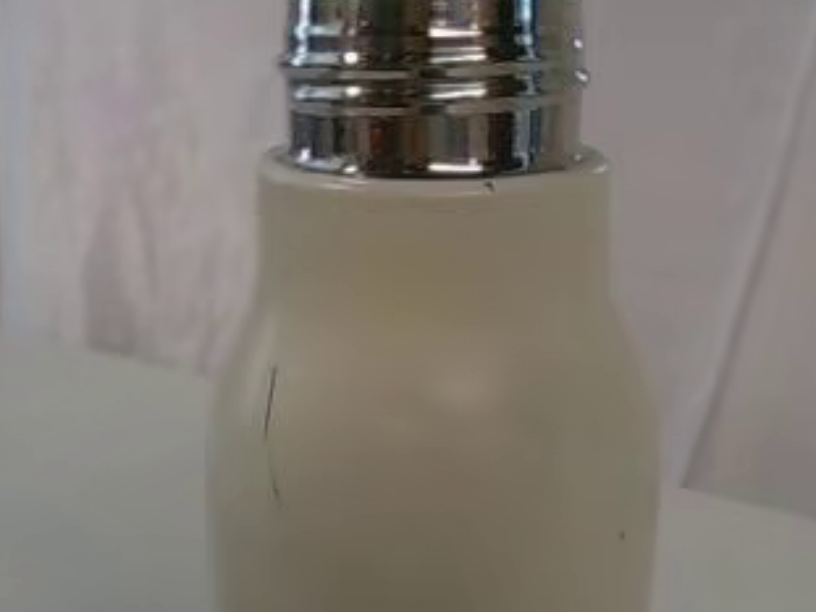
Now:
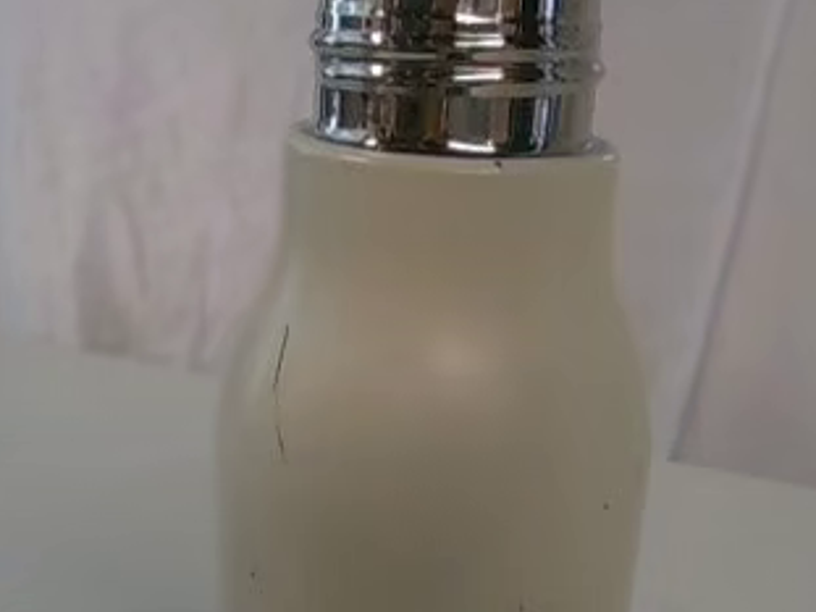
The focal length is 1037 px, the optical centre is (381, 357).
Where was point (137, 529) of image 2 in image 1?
[141, 537]
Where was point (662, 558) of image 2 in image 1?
[673, 588]
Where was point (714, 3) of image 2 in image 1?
[746, 25]
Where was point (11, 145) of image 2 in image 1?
[25, 138]
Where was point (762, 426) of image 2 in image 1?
[776, 454]
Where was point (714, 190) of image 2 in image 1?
[738, 213]
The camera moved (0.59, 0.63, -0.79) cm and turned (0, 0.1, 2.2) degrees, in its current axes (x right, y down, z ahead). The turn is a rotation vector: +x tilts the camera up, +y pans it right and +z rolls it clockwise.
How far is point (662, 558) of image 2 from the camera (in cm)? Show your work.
Match in image 1: (673, 588)
Lens distortion: small
Corrected for the turn = (673, 588) rotated by (0, -0.1, -2.2) degrees = (680, 577)
Disparity in y = 577 − 558 = 19 px
Pixels from centre = 577 − 357 = 220 px
Depth = (focal length × move down − pixels from centre × move ahead) ÷ disparity = (1037 × 0.63 − 220 × (-0.79)) ÷ 19 = (653.31 − (-173.8)) ÷ 19 = 827.11 ÷ 19 = 43.5 cm
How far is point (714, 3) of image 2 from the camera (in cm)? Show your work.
Match in image 1: (746, 25)
Lens distortion: small
Corrected for the turn = (746, 25) rotated by (0, -0.1, -2.2) degrees = (731, 11)
Disparity in x = 731 − 714 = 17 px
Pixels from centre = 731 − 381 = 350 px
Depth = (focal length × move right − pixels from centre × move ahead) ÷ disparity = (1037 × 0.59 − 350 × (-0.79)) ÷ 17 = (611.83 − (-276.5)) ÷ 17 = 888.33 ÷ 17 = 52.3 cm
